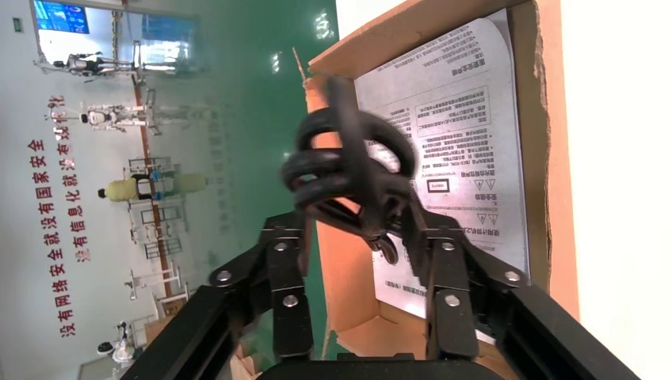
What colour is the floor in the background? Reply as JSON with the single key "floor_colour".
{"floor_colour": "green"}
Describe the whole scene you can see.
My black gripper is holding a coiled black object, which looks like a bundled cable, over an open cardboard box with printed paper inside. The box sits by a bright white surface, and the view is turned on its side. In the background is a room with a shiny green floor, a pale wall with red Chinese lettering, and several humanoid robots or figures lined up along it.
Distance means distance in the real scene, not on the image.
Can you estimate how far the spot at (160,350) is from the spot at (427,189)?
Around 21.6cm, point to point.
Need to know if the spot at (483,148) is further from the camera than the spot at (427,189).
No
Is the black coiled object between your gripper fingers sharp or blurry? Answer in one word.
Blurry
Which sits closer to the camera, the spot at (160,350) or the spot at (568,287), in this frame?
The spot at (160,350) is the nearer one.
Estimate the camera's range to the spot at (452,134).
I'd say 23.6cm.
